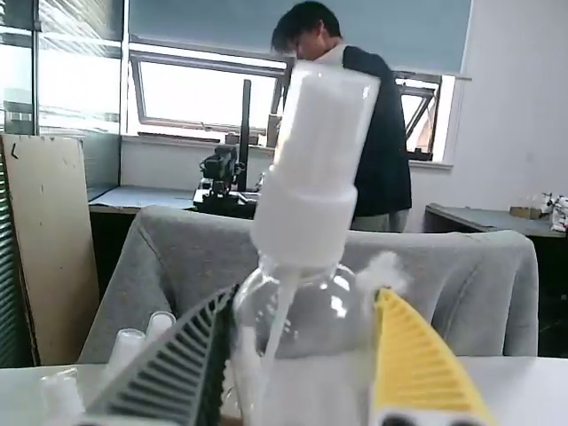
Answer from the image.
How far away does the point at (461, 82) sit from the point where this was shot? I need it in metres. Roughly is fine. approx. 2.2 meters
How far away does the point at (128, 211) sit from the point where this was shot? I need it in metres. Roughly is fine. approx. 1.5 meters
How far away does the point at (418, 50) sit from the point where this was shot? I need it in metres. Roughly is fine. approx. 2.0 meters
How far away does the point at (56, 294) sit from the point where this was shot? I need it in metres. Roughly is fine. approx. 1.3 meters
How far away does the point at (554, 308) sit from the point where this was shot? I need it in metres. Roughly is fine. approx. 2.0 meters
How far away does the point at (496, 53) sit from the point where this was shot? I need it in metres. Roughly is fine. approx. 2.2 meters
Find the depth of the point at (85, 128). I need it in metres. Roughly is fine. approx. 1.6 meters
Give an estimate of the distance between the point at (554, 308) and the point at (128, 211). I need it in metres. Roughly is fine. approx. 2.0 meters
